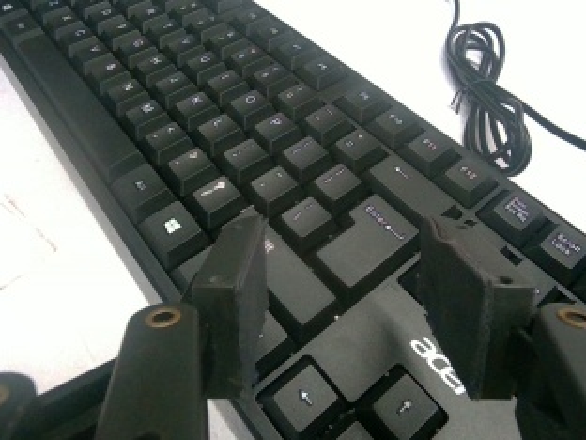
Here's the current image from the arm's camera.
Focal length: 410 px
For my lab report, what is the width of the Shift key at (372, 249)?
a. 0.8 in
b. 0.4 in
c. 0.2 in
a
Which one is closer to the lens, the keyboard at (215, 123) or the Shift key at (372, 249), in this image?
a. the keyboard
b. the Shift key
b
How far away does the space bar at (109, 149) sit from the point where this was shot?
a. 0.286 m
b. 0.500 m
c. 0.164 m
c
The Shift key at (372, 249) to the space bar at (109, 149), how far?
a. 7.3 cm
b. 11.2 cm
b
